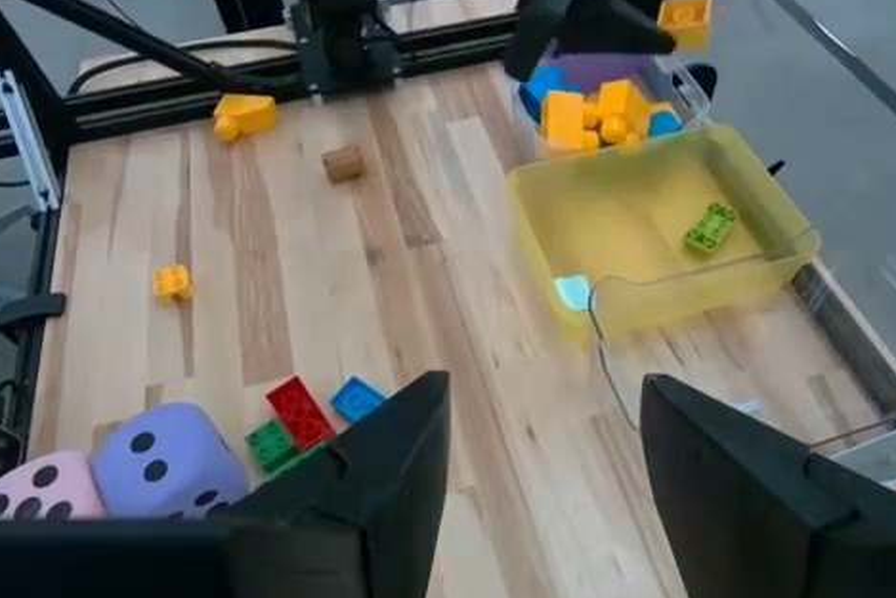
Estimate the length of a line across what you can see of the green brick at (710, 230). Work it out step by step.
Actual size ≈ 6.4 cm
Edge pixels: (693, 252), (730, 207)
Size in the image = √((730 − 693)² + (252 − 207)²) = 58 px
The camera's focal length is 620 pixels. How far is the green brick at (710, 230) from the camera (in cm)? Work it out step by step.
Depth = focal length × actual size / size in the image = 620 × 6.4 / 58 = 68.4 cm
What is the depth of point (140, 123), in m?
0.774
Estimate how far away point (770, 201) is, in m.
0.623
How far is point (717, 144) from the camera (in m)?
0.677
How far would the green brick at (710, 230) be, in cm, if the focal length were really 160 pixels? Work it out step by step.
Depth = focal length × actual size / size in the image = 160 × 6.4 / 58 = 17.7 cm
